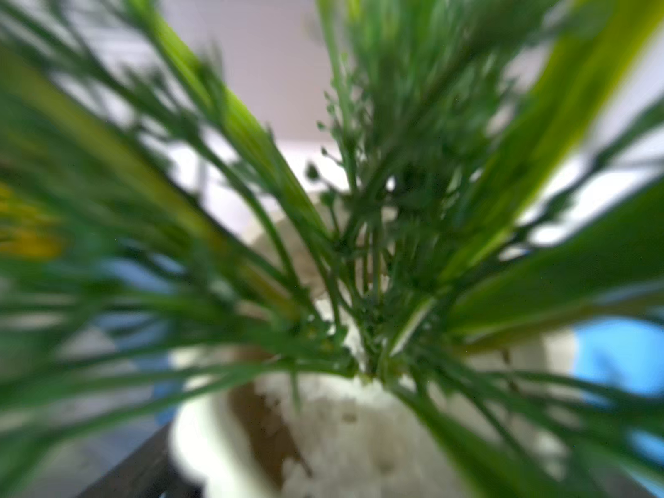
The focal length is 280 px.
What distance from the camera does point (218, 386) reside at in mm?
97

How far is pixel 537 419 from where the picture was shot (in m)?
0.072

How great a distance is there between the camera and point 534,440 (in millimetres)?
75

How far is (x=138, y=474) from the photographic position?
66mm

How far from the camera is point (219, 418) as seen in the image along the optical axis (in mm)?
95

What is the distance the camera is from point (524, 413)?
0.250 feet

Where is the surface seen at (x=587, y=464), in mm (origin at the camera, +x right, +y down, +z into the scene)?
(56, 45, 57)

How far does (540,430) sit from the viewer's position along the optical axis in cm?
7.2

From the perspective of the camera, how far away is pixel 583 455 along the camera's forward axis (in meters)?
0.059

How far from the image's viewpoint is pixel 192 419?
0.083 metres
